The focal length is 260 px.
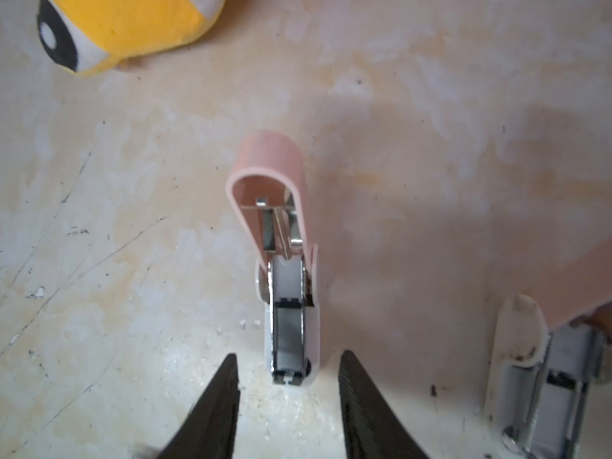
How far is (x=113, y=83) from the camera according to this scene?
156 millimetres

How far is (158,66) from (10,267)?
0.159 meters

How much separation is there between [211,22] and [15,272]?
0.633ft

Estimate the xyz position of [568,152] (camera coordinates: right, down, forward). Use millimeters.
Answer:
(119, -33, 126)

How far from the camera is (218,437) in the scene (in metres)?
0.066

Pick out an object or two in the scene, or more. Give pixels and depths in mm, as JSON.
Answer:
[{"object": "table", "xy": [74, 278], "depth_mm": 151}, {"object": "stapler", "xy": [290, 318], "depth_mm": 113}]

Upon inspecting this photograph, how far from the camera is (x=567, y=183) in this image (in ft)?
0.411

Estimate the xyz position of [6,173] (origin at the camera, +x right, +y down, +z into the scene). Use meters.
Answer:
(-0.208, -0.036, 0.162)

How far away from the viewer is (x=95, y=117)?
15.6 centimetres

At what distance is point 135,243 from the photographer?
0.484 feet

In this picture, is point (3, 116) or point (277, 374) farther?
point (3, 116)

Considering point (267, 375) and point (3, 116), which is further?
point (3, 116)

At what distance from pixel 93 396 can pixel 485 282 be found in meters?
0.221

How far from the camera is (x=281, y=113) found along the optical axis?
0.466 feet

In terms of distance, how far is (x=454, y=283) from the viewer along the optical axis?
12.8 centimetres

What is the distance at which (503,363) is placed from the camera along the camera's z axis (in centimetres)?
11.5

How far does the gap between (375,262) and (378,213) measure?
0.076 ft

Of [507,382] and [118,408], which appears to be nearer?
[507,382]
